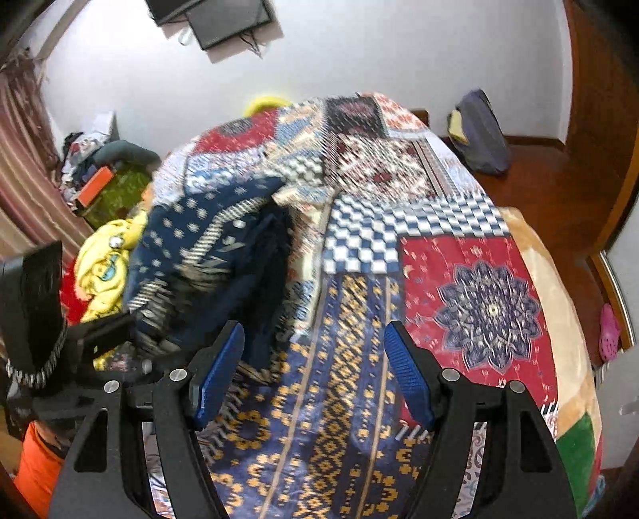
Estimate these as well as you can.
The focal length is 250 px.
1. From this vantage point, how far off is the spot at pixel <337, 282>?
10.4 inches
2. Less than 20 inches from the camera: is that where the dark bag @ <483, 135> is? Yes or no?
No
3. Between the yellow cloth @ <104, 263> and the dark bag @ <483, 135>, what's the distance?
62.5 inches
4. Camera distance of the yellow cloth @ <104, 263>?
16.8 inches
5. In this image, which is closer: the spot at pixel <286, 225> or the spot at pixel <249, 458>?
The spot at pixel <249, 458>
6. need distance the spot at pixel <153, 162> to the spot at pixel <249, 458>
70.9 inches
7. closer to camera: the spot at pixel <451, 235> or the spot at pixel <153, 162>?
The spot at pixel <451, 235>
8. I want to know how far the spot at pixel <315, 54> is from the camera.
35.5 inches
